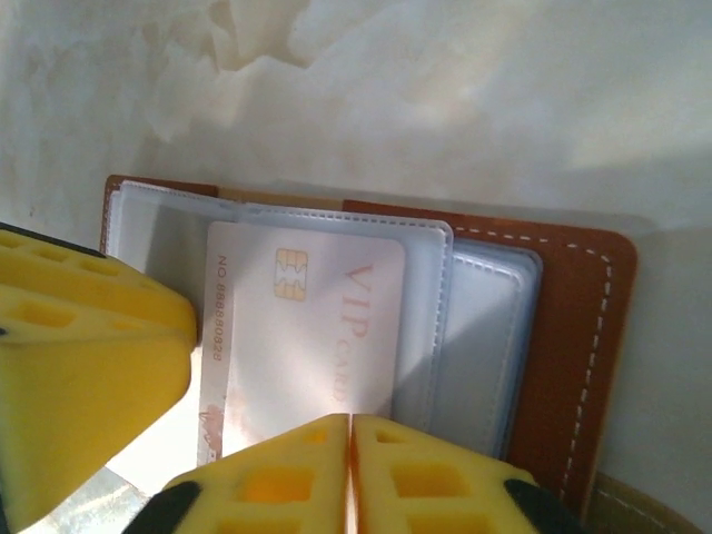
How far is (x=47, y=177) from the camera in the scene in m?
0.193

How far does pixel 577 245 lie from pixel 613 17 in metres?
0.038

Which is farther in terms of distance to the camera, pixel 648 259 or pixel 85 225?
pixel 85 225

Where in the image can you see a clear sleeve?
[324, 335]

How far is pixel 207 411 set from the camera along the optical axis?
116 millimetres

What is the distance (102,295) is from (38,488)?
0.049m

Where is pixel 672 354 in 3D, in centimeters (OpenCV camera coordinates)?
(5.0, 1.3, 6.8)

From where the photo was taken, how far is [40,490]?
73 mm

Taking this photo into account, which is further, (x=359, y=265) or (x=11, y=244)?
(x=11, y=244)

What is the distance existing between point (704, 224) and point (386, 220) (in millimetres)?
52

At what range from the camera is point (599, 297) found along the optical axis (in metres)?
0.071

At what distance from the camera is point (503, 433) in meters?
0.080

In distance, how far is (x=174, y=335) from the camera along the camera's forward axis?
0.096 m

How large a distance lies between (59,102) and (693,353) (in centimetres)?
23.0

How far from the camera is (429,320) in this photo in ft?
0.276

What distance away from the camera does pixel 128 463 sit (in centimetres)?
15.0

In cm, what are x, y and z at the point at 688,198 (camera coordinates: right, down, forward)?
(5.1, -1.1, 6.7)

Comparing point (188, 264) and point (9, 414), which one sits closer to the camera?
point (9, 414)
